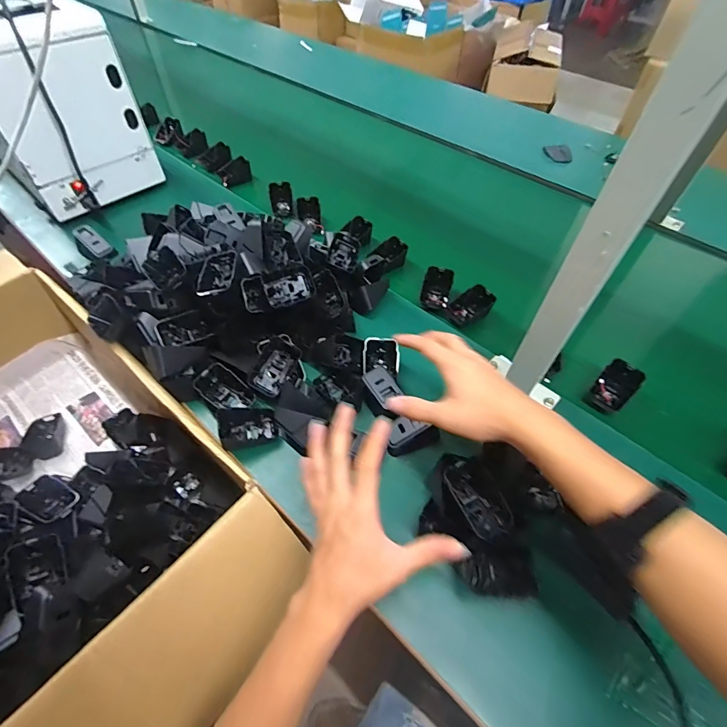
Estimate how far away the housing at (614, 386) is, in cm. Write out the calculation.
Edges: (631, 365), (597, 411)
True size: about 7.7 cm
Size in pixels = sqrt((631 - 597)^2 + (411 - 365)^2) = 57 px
Focal length: about 400 px
Depth = focal length * true size / size in pixels = 400 * 7.7 / 57 = 54.0 cm
